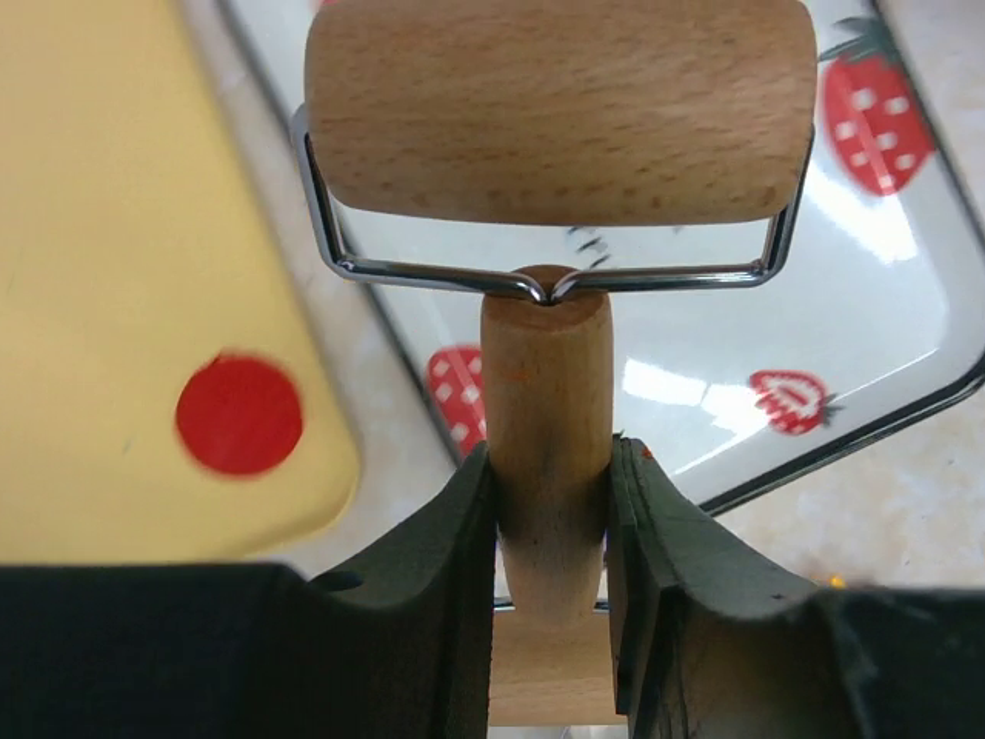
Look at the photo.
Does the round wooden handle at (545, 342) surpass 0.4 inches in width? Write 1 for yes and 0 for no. 1
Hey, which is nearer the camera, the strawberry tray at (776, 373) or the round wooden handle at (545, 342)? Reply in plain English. The round wooden handle is closest.
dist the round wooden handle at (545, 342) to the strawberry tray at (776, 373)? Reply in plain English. Around 9.5 inches.
